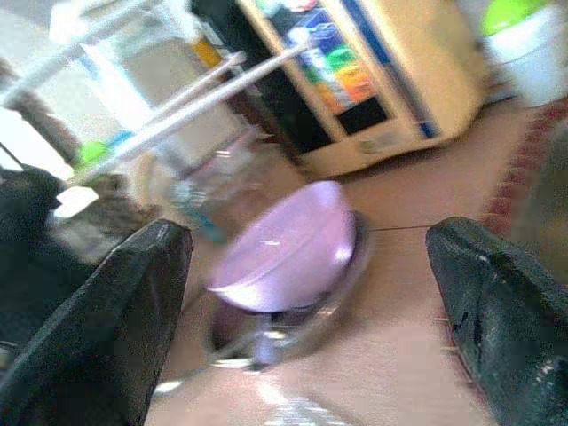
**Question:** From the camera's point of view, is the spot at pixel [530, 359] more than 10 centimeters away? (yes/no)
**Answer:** No

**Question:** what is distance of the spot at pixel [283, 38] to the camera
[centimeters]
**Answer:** 39.8 centimeters

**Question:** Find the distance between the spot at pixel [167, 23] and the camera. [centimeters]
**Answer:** 42.2 centimeters

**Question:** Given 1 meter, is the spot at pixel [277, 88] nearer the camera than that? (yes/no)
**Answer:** Yes

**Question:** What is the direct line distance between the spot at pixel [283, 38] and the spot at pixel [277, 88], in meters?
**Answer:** 0.069 meters

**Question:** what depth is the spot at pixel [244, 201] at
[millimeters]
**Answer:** 431 millimeters

